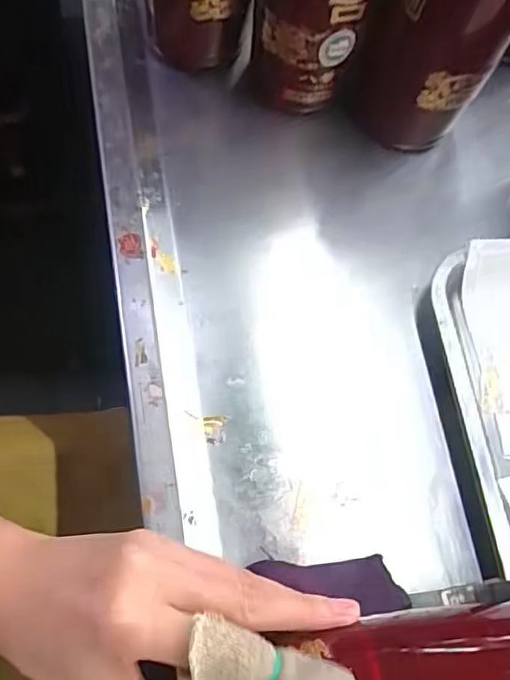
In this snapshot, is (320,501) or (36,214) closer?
(320,501)

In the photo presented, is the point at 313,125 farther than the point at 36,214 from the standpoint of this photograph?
No

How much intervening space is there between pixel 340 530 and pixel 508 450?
0.127 metres

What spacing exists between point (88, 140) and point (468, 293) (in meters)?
0.802

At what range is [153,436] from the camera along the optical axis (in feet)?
1.192

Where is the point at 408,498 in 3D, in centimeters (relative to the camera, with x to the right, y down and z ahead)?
(9.5, 10.5, 37.3)

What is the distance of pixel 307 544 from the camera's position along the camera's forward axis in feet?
1.139

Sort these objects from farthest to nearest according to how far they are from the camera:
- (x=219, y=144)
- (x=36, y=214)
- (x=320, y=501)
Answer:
(x=36, y=214) → (x=219, y=144) → (x=320, y=501)

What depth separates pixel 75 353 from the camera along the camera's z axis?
1274 mm

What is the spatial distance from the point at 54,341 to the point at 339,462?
101.0 centimetres

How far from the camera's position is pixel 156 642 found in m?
0.200

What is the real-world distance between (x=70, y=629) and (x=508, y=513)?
0.271 meters

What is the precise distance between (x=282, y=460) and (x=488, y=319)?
175 millimetres

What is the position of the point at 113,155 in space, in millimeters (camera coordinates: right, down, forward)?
(-105, -122, 460)

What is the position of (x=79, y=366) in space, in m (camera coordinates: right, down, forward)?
(-0.388, 0.076, 1.280)

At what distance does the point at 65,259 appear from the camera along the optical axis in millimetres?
1195

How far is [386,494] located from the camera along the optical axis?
372mm

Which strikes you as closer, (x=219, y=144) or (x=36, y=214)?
(x=219, y=144)

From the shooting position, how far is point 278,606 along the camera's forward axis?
9.29 inches

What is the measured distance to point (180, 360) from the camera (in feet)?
1.290

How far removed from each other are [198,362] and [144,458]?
0.076 metres

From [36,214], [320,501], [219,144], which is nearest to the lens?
[320,501]

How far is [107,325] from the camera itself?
1.263 meters
